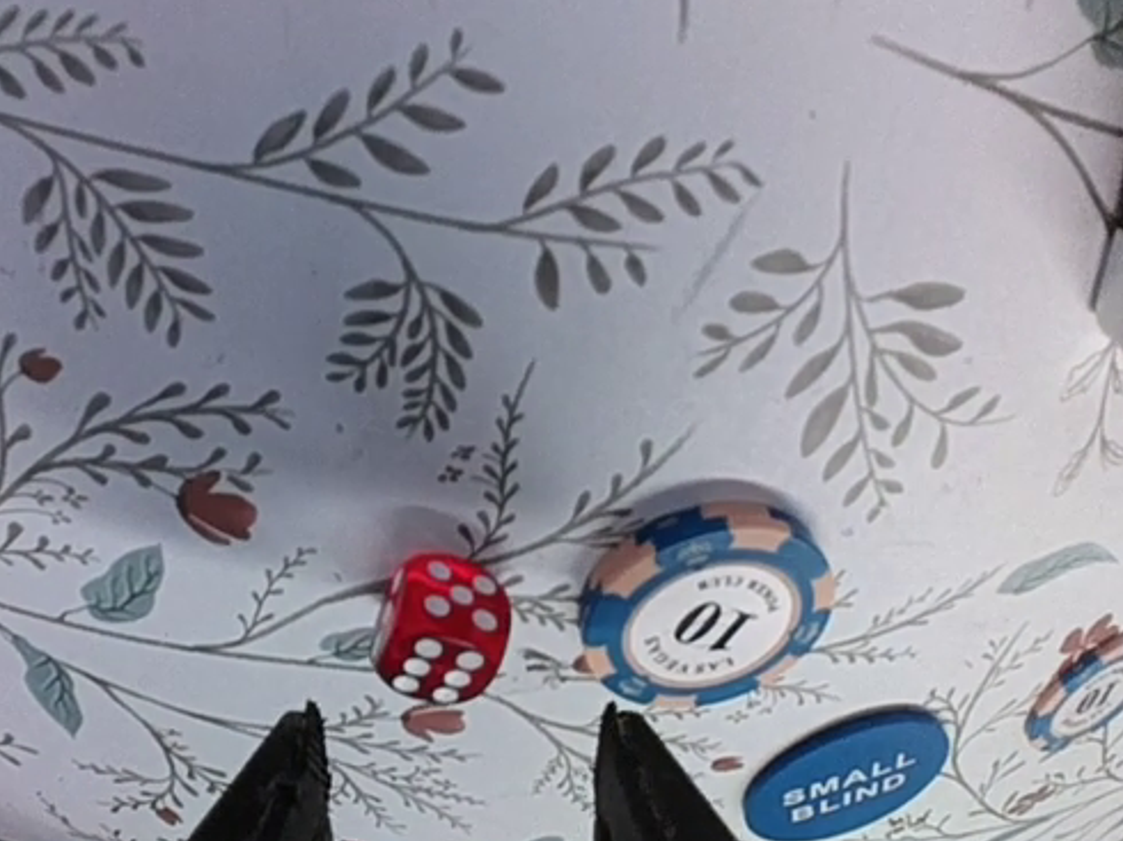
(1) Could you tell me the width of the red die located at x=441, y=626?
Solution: 1.8 centimetres
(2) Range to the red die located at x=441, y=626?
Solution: 10.3 centimetres
